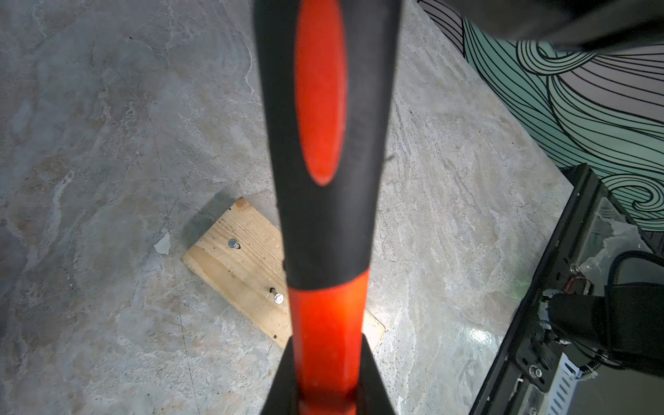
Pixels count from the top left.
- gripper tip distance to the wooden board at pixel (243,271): 15.1 centimeters.
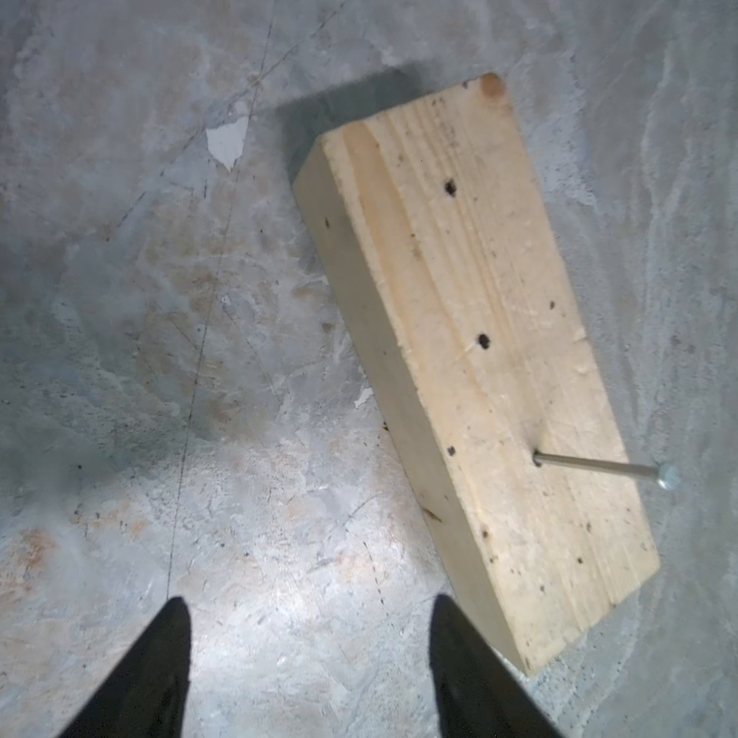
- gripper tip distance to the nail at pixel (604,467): 10.1 centimeters.
